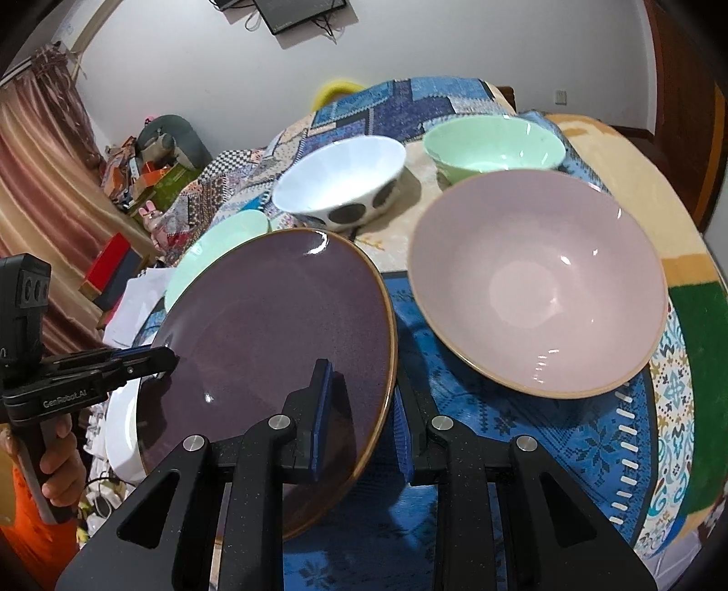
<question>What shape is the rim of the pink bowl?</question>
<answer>Round</answer>
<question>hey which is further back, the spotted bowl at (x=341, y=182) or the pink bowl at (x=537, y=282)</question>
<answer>When the spotted bowl at (x=341, y=182) and the pink bowl at (x=537, y=282) are compared by camera distance, the farther is the spotted bowl.</answer>
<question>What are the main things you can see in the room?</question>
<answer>Bowls, a dark purple dish, a patterned tablecloth, a curtain, a second gripper and a hand</answer>
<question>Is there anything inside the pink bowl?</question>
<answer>No, the pink bowl is empty.</answer>
